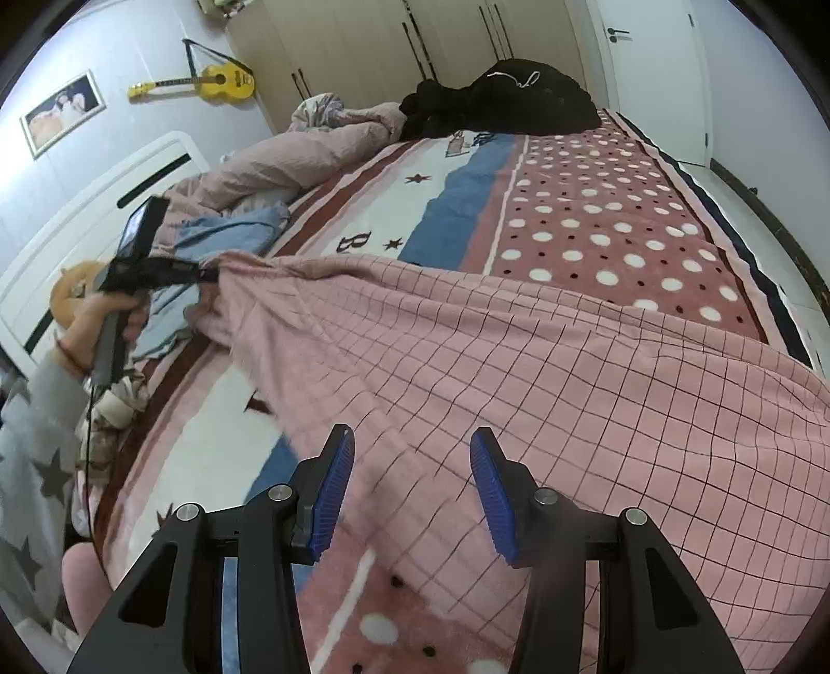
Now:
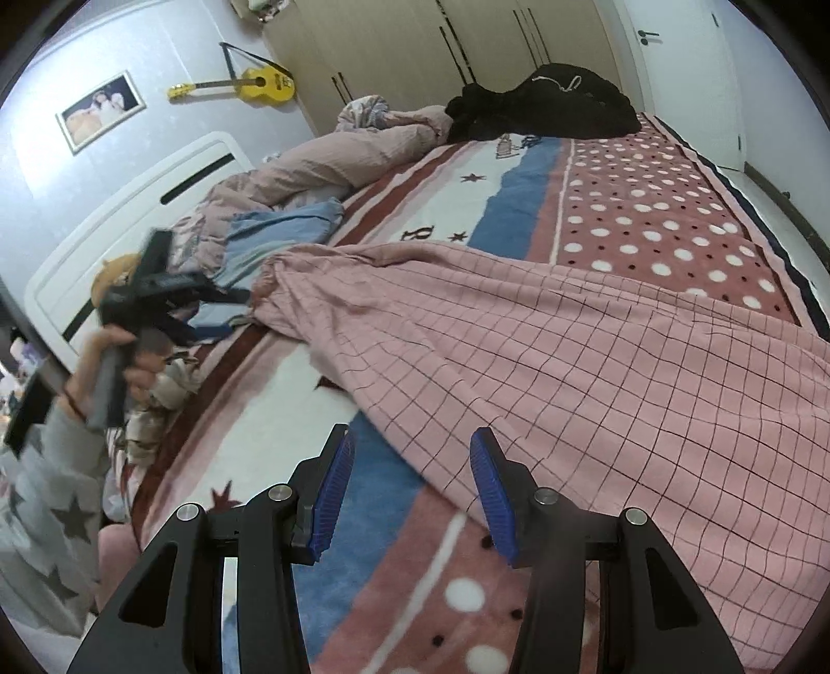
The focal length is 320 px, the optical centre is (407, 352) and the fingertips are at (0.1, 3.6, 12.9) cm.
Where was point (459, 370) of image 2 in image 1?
[374, 398]
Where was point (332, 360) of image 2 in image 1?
[265, 378]
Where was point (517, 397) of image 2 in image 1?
[427, 432]
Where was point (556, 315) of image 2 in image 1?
[479, 337]
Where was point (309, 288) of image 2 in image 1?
[248, 300]
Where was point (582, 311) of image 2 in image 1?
[508, 332]
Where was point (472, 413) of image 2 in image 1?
[381, 446]
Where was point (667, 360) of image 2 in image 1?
[604, 388]
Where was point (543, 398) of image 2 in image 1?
[455, 434]
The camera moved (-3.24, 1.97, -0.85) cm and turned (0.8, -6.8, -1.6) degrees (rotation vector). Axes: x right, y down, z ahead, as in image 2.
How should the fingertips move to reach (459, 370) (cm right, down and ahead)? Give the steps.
In image 1: (374, 398)
Lens distortion: small
Without the rotation = (374, 398) rotated by (-0.8, 6.8, 1.6) degrees = (411, 402)
Disparity in x = 411 - 459 = -48 px
Pixels from centre = 411 - 407 = 4 px
Depth = (focal length × move right - pixels from centre × move ahead) / disparity = (320 × (-3.24) - 4 × (-0.85)) / (-48) = (-1036.8 - (-3.4)) / (-48) = -1033.4 / (-48) = 21.5 cm
Right of the camera = (x - centre x) × depth / focal length = (459 - 407) × 21.5 / 320 = 3.5 cm
Down from the camera = (y - centre y) × depth / focal length = (370 - 352) × 21.5 / 320 = 1.2 cm
From the fingertips = (right, down, depth) - fingertips = (3.5, 1.2, 21.5) - (0.1, 3.6, 12.9) = (3.4, -2.4, 8.6) cm
Would closing now pinch that exact spot? no
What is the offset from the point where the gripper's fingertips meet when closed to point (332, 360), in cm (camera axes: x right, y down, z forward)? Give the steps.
In image 1: (265, 378)
Lens distortion: too large to triangulate
Estimated depth ≈ 25.9 cm
Right of the camera = (x - centre x) × depth / focal length = (332 - 407) × 25.9 / 320 = -6.1 cm
Down from the camera = (y - centre y) × depth / focal length = (360 - 352) × 25.9 / 320 = 0.6 cm
From the fingertips = (right, down, depth) - fingertips = (-6.1, 0.6, 25.9) - (0.1, 3.6, 12.9) = (-6.2, -3.0, 13.0) cm
Would closing now pinch that exact spot? no
